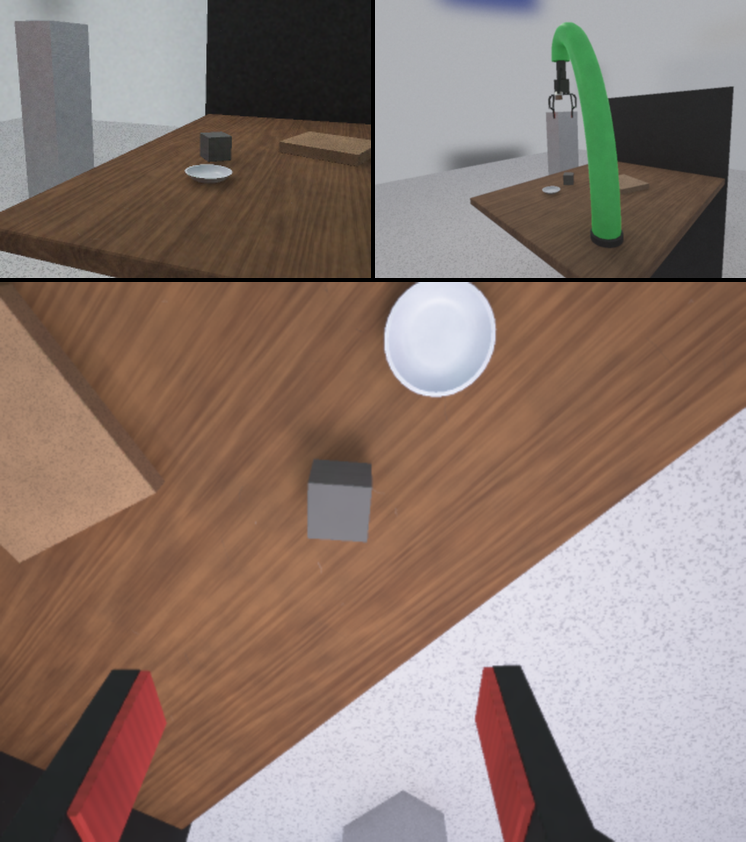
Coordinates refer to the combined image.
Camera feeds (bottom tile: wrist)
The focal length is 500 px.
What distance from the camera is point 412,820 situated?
2.013 m

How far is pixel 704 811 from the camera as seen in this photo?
7.266ft

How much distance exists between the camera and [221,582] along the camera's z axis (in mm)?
491

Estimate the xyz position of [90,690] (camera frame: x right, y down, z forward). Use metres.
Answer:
(-0.320, 0.146, 0.570)

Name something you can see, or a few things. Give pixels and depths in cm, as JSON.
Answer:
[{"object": "bowl", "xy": [439, 336], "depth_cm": 36.9}, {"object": "block", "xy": [338, 500], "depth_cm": 39.0}, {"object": "box", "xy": [57, 442], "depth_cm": 38.8}]

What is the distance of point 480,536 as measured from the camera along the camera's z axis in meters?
0.465

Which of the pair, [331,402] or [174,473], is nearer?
[331,402]

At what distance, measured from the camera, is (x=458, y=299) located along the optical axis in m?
0.354

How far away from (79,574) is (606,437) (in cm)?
49.5

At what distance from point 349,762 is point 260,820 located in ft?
1.876

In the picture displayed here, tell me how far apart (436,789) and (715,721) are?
3.632ft

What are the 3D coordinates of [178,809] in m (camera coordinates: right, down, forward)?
(-0.270, 0.343, 0.697)

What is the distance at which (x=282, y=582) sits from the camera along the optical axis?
0.492 m

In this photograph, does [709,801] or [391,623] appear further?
[709,801]

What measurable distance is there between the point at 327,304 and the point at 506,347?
0.446 ft

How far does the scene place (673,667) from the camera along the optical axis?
1.736m

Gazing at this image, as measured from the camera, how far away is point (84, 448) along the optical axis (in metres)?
0.392

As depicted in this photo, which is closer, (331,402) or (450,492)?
(331,402)
